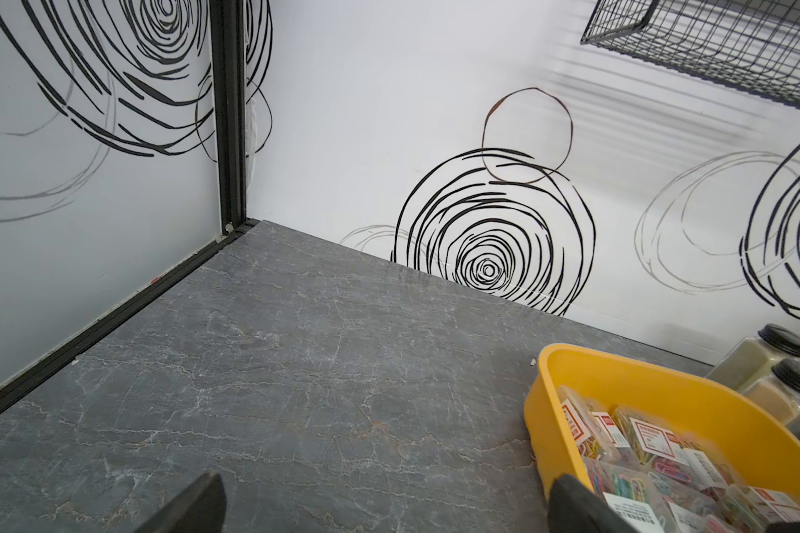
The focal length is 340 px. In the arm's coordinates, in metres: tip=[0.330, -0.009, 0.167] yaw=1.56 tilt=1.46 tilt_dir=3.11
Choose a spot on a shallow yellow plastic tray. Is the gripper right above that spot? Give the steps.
Shallow yellow plastic tray: at (698, 406)
Where the gripper would land: below the picture
Error right in the picture ≈ 0.364 m
Error up in the picture ≈ 0.185 m
Picture right, in the arm's axes = (cos(yaw), sin(yaw)) = (cos(1.56), sin(1.56)) = (0.011, 1.000)
Picture up, in the arm's axes = (-sin(yaw), cos(yaw)) = (-1.000, 0.011)
Move = error right * picture right + error up * picture up = 0.364 * (0.011, 1.000) + 0.185 * (-1.000, 0.011) = (-0.181, 0.366) m
New position = tip + move = (0.330, -0.009) + (-0.181, 0.366) = (0.149, 0.357) m
Distance to move = sqrt((-0.181)^2 + 0.366^2) = 0.408 m
Lined up (within 0.02 m)? 0.408 >= 0.02, so no
